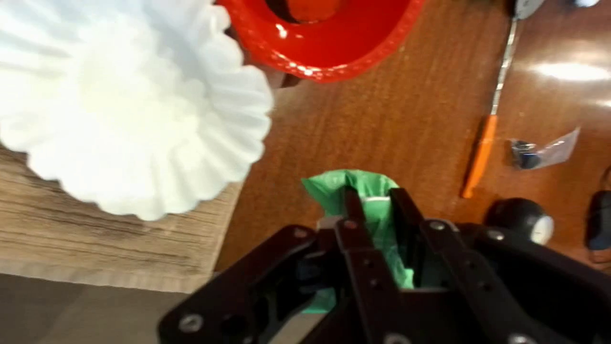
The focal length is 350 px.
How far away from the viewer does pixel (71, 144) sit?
20.8 cm
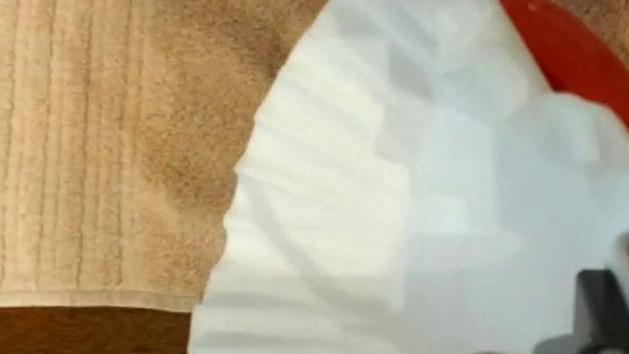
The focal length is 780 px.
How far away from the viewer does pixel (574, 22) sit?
19.8 cm
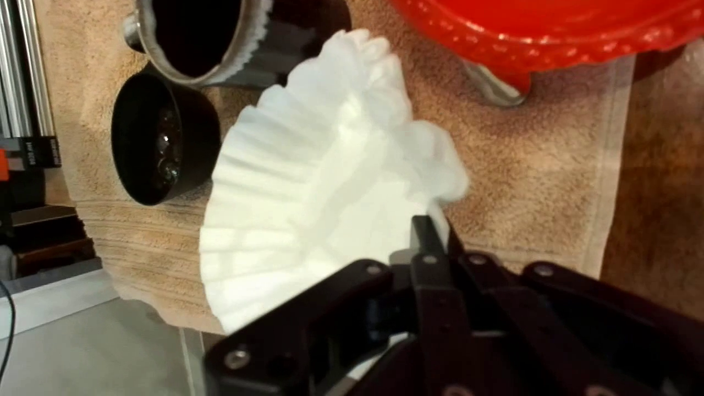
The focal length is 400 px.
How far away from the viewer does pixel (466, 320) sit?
9.1 cm
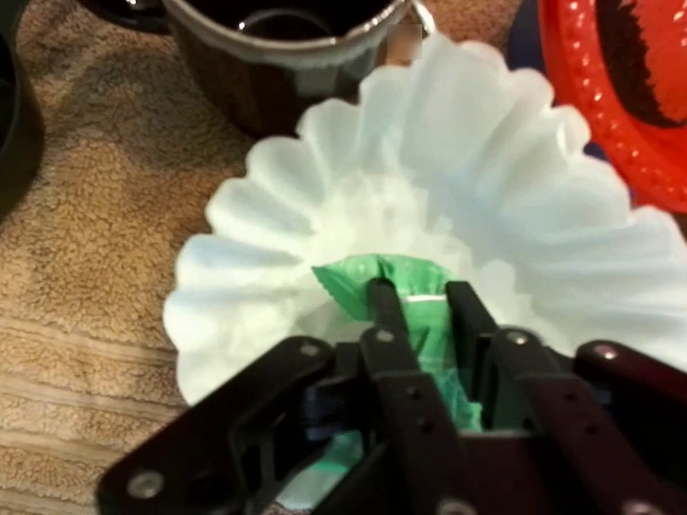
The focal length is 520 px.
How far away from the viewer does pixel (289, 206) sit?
17.8 cm
